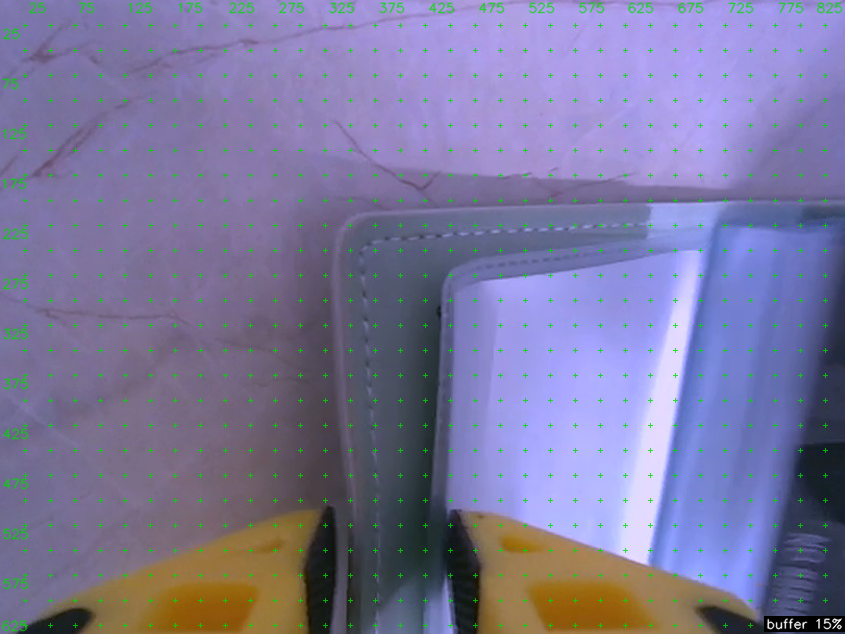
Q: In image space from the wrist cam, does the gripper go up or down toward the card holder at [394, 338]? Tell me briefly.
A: Direction: up.
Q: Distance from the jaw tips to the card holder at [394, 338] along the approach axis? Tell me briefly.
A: 0.013 meters from the fingertips.
